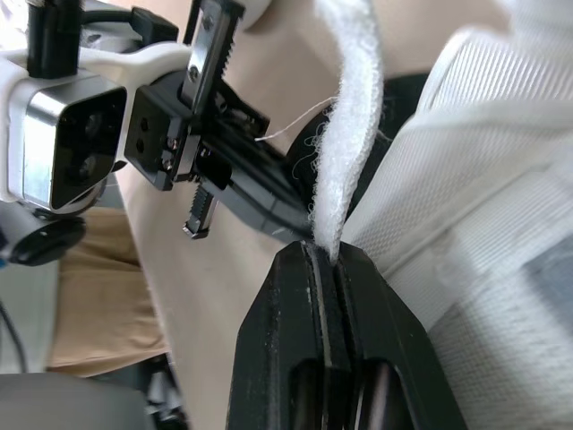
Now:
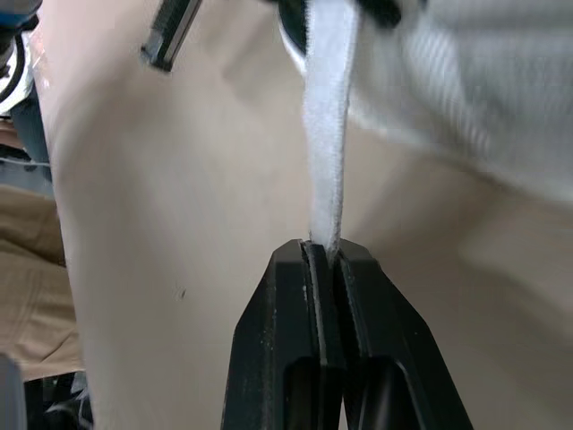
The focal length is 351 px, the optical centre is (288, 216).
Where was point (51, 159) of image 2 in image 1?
[133, 246]
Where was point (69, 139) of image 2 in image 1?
[144, 233]
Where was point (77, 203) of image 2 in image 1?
[159, 297]
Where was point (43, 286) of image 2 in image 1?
[140, 292]
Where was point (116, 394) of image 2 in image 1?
out of view
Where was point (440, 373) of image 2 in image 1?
on the gripper
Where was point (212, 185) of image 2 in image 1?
hidden
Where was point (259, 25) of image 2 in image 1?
hidden
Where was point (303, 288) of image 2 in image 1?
on the gripper
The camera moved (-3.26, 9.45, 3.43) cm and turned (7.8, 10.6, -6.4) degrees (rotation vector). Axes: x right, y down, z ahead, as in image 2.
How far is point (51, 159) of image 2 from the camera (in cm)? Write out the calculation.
Match in image 1: (133, 246)
Lens distortion: small
With the camera's turn undone = (133, 246) rotated by (-7.8, -10.6, 6.4) degrees = (38, 277)
Disparity in y = 277 − 159 = 118 px
Pixels from centre = 277 − 216 = 61 px
Depth = (focal length × move down − pixels from centre × move ahead) / disparity = (351 × 9.45 − 61 × 3.43) / 118 = (3316.95 − 209.23) / 118 = 3107.72 / 118 = 26.3 cm
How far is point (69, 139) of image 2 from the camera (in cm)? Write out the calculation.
Match in image 1: (144, 233)
Lens distortion: small
With the camera's turn undone = (144, 233) rotated by (-7.8, -10.6, 6.4) degrees = (54, 264)
Disparity in y = 264 − 139 = 125 px
Pixels from centre = 264 − 216 = 48 px
Depth = (focal length × move down − pixels from centre × move ahead) / disparity = (351 × 9.45 − 48 × 3.43) / 125 = (3316.95 − 164.64) / 125 = 3152.31 / 125 = 25.2 cm
